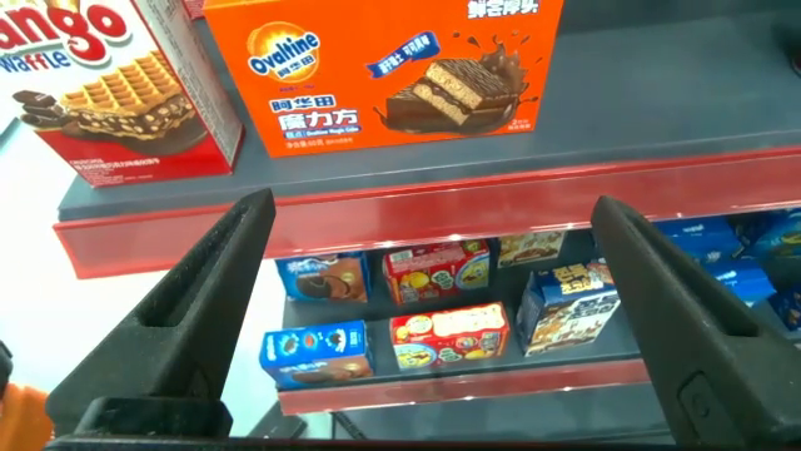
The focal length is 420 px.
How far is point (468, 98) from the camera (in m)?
0.241
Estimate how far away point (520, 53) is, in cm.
22.0
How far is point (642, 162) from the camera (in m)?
0.255
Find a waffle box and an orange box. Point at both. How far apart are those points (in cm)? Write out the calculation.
Waffle box: pixel (115, 93), depth ~ 21.1 cm
Orange box: pixel (363, 74), depth ~ 22.5 cm
Gap across the image ~ 12.7 cm
Depth gap = 22.5 - 21.1 = 1.4 cm
Total distance = sqrt(gap across the image**2 + depth gap**2) = sqrt(12.7**2 + 1.4**2) = 12.8 cm
